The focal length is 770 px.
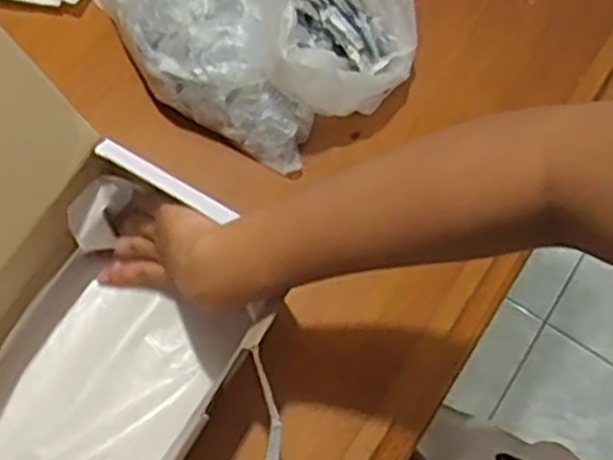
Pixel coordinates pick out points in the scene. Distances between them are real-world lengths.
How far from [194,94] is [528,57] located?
289 millimetres

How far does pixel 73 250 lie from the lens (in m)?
0.516

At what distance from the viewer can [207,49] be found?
1.829 ft

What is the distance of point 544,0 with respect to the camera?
68.0 centimetres

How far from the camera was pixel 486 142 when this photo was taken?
1.151 feet

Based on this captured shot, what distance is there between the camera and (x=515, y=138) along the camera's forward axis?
1.137ft

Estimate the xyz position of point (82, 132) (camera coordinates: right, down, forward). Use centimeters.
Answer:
(-14.2, -6.1, 47.5)

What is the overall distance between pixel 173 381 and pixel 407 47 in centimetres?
31.2

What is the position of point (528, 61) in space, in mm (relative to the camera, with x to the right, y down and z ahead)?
(181, -139, 676)

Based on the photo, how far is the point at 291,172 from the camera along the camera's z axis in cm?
60.3

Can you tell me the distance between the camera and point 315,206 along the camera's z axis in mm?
395

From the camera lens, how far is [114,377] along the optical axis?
52.7 centimetres

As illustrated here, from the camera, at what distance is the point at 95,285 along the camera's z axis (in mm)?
546

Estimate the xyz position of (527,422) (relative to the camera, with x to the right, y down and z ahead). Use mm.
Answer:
(352, 314, 1290)
